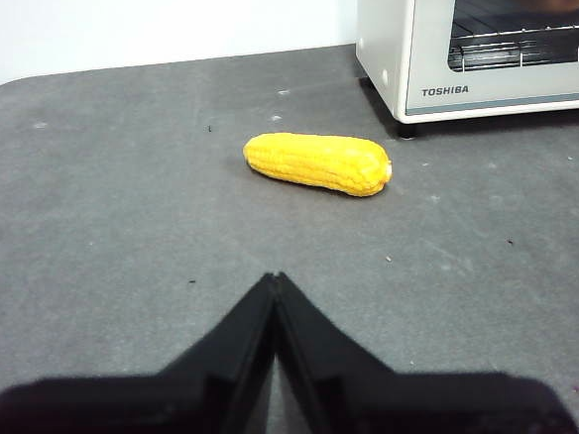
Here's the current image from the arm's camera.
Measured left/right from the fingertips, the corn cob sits 58 millimetres right.
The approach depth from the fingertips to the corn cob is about 225 millimetres.
